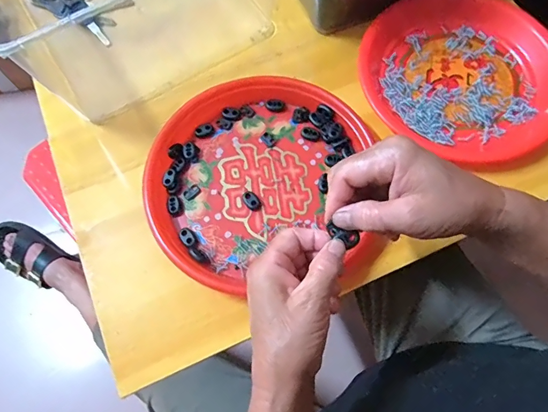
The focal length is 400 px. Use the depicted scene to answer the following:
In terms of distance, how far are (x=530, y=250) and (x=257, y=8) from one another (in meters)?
0.42

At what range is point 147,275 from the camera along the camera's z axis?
39.9 centimetres

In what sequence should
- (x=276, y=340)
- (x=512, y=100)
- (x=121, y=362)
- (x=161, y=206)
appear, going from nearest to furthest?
(x=276, y=340) → (x=121, y=362) → (x=161, y=206) → (x=512, y=100)

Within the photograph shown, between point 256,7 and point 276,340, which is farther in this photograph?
point 256,7

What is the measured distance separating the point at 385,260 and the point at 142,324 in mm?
244

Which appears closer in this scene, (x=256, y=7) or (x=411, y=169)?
(x=411, y=169)

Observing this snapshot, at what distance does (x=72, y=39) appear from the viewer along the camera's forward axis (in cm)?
51.9

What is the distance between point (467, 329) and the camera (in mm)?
427

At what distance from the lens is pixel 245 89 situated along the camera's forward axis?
0.46 m

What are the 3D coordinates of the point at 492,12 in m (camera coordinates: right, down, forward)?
(0.265, -0.235, 0.490)

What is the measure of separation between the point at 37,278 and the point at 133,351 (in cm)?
55.6

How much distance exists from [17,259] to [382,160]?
79.7 centimetres

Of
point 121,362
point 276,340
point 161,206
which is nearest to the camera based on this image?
point 276,340

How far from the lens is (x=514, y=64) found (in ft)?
1.58

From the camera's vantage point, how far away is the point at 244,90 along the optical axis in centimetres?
45.7

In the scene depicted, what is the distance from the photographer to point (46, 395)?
0.80m

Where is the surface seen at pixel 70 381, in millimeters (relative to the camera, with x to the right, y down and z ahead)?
(-409, 354, 815)

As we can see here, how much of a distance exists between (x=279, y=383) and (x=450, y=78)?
401 mm

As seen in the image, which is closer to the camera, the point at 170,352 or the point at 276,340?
the point at 276,340

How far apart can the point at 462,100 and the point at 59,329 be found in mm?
876

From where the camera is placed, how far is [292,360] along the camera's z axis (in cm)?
24.9

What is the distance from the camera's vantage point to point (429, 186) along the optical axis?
0.838ft

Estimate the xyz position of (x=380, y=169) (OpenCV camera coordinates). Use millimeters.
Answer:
(71, -24, 268)
